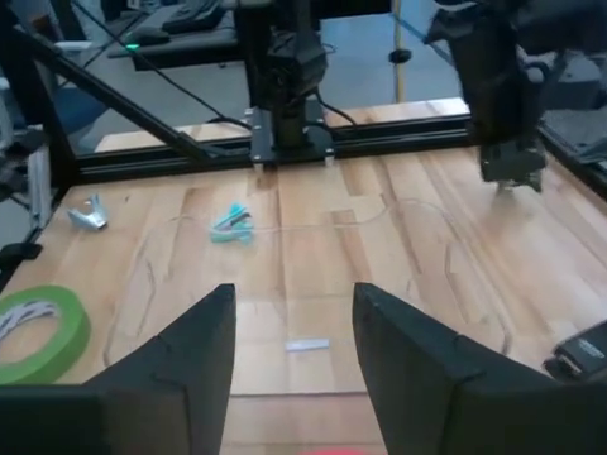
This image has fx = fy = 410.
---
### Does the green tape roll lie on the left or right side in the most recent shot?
left

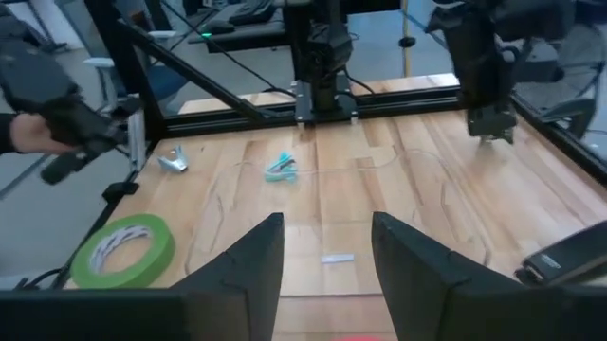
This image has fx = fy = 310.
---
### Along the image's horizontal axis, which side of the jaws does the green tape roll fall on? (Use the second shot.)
left

